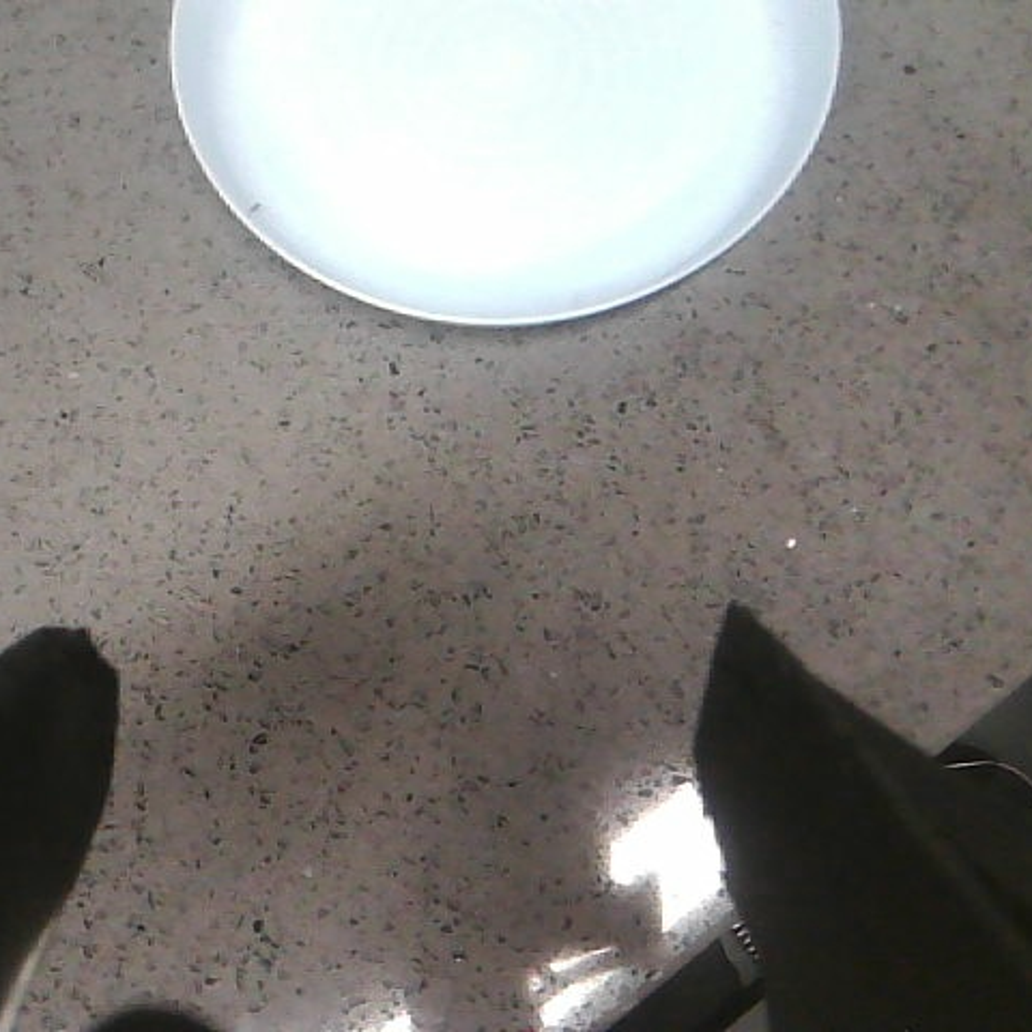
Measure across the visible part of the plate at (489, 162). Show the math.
Physical size ≈ 16.0 cm
Edge pixels: (201, 162), (803, 162)
Apparent size = 803 - 201 = 602 px
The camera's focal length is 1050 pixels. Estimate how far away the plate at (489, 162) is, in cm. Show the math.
Distance from the camera = focal length × physical size / apparent size = 1050 × 16.0 / 602 = 27.9 cm
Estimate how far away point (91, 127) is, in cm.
31.6
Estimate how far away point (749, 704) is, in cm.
10.1
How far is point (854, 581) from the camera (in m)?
0.26
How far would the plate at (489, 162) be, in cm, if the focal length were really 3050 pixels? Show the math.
Distance from the camera = focal length × physical size / apparent size = 3050 × 16.0 / 602 = 81.1 cm
